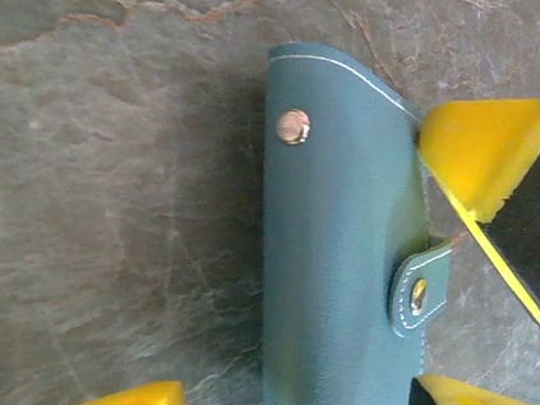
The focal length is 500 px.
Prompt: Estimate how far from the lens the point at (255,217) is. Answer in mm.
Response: roughly 120 mm

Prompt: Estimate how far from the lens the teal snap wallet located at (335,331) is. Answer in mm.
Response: roughly 104 mm

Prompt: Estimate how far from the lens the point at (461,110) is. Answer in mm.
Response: roughly 131 mm

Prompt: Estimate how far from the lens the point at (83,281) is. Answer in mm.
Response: roughly 94 mm

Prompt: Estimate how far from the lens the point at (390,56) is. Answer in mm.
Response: roughly 150 mm

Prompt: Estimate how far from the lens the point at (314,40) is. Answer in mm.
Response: roughly 129 mm

